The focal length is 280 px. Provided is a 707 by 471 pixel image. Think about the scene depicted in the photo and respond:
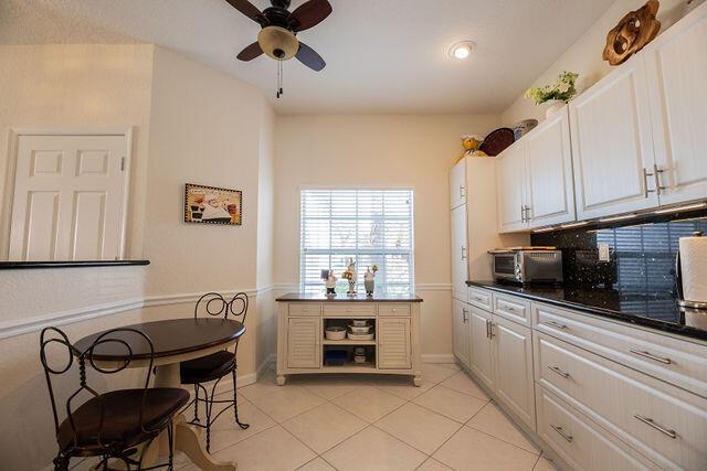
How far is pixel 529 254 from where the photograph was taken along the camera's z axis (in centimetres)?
231

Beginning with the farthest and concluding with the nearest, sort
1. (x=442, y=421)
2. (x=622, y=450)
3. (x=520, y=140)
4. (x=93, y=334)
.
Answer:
1. (x=520, y=140)
2. (x=442, y=421)
3. (x=93, y=334)
4. (x=622, y=450)

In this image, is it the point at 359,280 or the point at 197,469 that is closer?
the point at 197,469

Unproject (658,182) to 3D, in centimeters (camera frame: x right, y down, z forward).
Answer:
(152, -26, 137)

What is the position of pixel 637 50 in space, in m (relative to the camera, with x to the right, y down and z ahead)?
(1.60, -1.05, 1.55)

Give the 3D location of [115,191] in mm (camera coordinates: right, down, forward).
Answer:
(-1949, -362, 2252)

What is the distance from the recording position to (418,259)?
132 inches

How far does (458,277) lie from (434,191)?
108cm

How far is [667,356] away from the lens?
3.42 ft

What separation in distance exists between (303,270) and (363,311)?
1.03m

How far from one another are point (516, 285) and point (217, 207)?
281 cm

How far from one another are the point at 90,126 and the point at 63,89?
40 centimetres

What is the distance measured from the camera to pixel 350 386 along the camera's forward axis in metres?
2.62

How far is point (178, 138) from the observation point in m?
2.42

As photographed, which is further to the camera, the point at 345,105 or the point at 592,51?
the point at 345,105

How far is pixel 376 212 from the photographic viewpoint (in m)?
3.43

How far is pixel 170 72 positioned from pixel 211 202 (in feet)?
3.81

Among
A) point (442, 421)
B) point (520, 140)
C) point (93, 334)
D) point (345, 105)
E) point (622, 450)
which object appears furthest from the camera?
point (345, 105)

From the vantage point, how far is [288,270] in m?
3.35

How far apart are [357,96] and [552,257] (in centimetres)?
250

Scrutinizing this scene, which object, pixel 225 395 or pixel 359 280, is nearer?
pixel 225 395

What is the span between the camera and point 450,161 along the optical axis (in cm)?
341

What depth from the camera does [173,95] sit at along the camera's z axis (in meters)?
2.42
